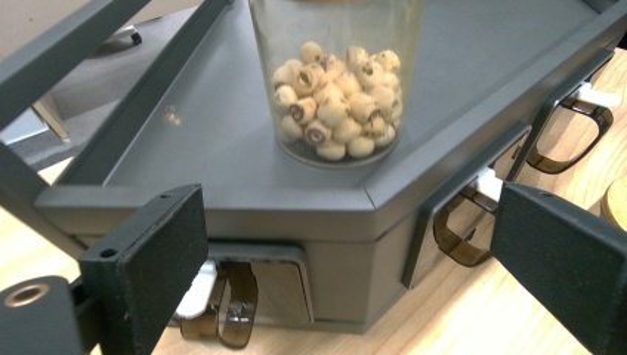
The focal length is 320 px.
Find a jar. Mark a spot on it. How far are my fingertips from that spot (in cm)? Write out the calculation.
Where the fingertips would meet: at (342, 196), depth ≈ 11.2 cm
Jar: at (337, 45), depth ≈ 11.0 cm
Ahead = object depth - fingertip depth = 11.0 - 11.2 = -0.2 cm
Right of the fingertips ≈ -0.2 cm
Down from the fingertips ≈ -5.2 cm
Straight-line distance = √(ahead² + right² + down²) = √((-0.2)² + (-0.2)² + (-5.2)²) = 5.2 cm
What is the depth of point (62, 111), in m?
1.487
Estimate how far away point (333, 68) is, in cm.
11.7
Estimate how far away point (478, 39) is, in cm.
22.5
